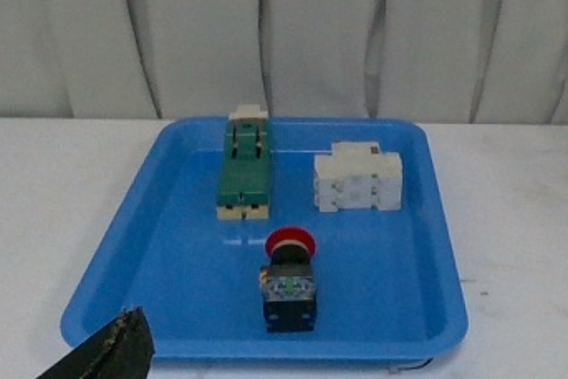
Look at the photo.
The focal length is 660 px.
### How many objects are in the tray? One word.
Three

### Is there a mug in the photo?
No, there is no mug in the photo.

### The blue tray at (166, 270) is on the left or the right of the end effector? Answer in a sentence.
I'd say left.

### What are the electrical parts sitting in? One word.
Tray

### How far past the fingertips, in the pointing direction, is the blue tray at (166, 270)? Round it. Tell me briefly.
Around 13 inches to go.

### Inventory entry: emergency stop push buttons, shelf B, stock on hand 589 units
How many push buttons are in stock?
589 units

